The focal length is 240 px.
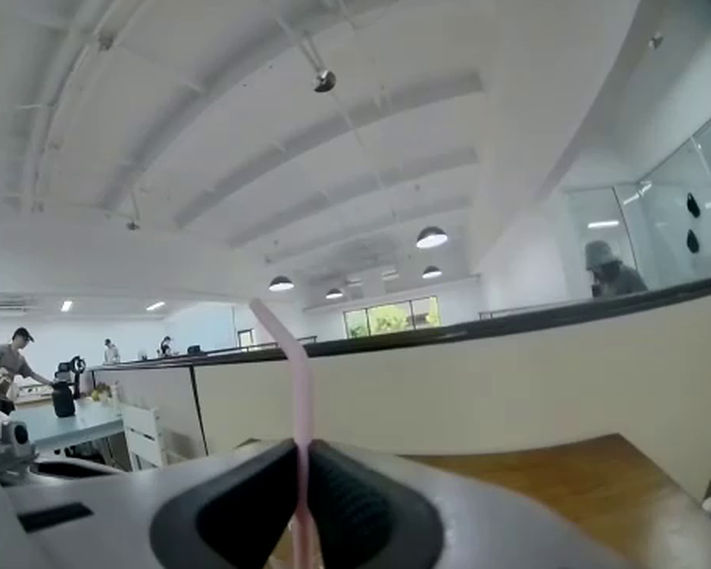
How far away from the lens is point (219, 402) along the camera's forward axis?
0.675 metres

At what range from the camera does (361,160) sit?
3.651 meters

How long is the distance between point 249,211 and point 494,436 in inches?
182.24

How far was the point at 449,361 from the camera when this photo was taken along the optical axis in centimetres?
50.0

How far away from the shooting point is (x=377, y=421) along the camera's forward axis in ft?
1.703

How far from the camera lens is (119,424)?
656 mm

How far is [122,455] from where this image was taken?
0.997 meters

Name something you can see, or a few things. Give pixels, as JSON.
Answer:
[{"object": "straw", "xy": [300, 422]}]

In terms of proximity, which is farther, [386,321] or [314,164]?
[386,321]

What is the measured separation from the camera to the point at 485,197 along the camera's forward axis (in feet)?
14.425

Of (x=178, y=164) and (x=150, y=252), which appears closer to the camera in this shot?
(x=178, y=164)

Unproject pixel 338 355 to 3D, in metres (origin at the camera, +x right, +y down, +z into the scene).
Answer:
(-0.041, 0.179, 0.577)

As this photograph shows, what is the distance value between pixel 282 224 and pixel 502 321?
14.718 ft

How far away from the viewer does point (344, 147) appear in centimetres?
336.1

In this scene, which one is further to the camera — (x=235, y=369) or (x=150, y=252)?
(x=150, y=252)

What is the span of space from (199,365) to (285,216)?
410.0cm

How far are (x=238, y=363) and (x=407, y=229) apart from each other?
535.4 cm

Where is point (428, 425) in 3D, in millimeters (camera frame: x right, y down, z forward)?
(180, 316, 484)
